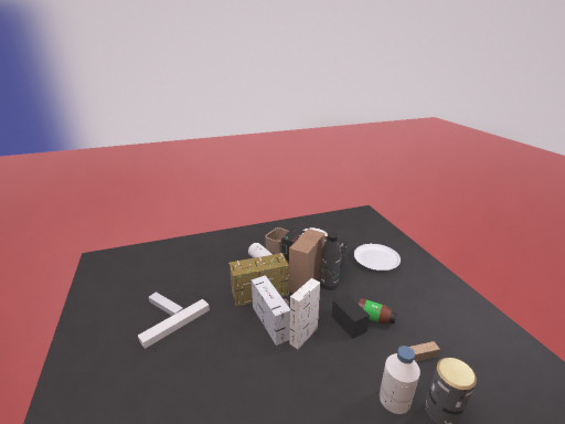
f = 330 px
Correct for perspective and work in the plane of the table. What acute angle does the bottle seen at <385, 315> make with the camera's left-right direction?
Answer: about 26 degrees
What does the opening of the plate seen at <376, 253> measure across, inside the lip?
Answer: about 0.142 m
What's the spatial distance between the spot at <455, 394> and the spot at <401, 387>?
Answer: about 0.091 m
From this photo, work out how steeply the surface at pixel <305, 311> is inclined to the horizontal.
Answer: about 90 degrees
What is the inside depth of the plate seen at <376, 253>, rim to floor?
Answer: about 0.013 m
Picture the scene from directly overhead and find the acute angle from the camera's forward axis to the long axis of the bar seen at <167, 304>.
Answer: about 56 degrees
